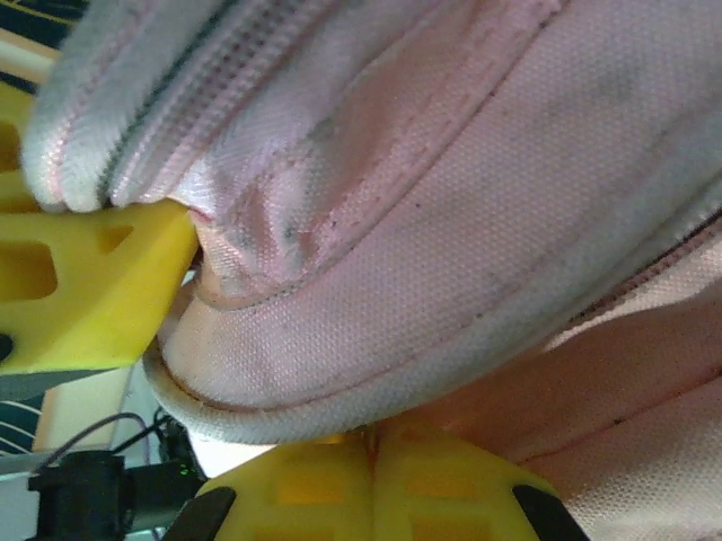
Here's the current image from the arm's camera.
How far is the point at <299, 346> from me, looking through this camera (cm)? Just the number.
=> 6.1
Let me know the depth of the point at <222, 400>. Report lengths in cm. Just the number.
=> 7.5
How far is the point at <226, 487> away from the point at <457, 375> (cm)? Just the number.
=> 3.8
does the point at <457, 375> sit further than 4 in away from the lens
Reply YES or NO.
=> NO
